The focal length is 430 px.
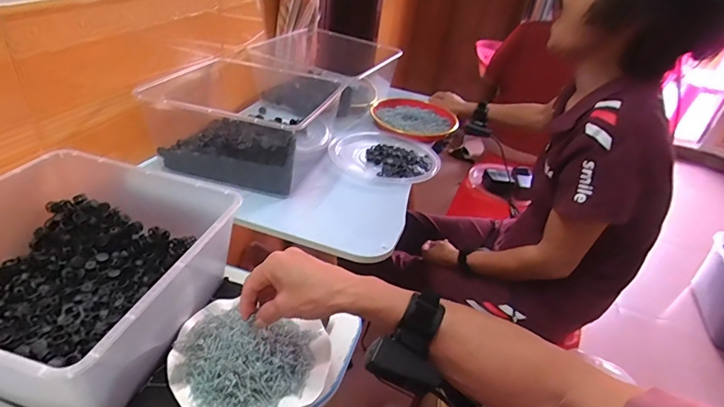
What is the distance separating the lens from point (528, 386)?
1.283 feet

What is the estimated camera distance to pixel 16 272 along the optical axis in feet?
1.873

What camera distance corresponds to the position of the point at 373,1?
2.278 metres

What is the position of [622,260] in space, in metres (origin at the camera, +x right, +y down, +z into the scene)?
(0.468, 0.102, 0.770)

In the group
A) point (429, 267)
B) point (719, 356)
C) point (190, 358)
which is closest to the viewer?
point (190, 358)

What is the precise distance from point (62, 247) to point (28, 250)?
0.131 ft

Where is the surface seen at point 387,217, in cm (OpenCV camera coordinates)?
(4.4, 2.5, 74.0)

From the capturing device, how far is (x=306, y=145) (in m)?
0.865

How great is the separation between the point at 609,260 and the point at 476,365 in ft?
1.599

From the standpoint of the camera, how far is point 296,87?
116.3cm

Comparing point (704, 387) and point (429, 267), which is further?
point (704, 387)

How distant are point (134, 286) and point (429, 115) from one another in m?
0.846

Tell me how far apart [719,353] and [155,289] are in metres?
1.941

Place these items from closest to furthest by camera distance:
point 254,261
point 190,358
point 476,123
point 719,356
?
point 190,358 < point 476,123 < point 254,261 < point 719,356

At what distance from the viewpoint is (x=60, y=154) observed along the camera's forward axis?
0.618m

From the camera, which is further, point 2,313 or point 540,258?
point 540,258

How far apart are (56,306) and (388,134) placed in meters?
0.734

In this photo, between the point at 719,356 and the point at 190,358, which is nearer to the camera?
the point at 190,358

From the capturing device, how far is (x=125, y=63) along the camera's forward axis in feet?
2.331

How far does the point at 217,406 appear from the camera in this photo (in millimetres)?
461

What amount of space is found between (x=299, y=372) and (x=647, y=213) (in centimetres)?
58.9

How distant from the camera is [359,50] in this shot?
151.9cm

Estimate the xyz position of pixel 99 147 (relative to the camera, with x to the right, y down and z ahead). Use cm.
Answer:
(-44.6, -9.5, 72.8)
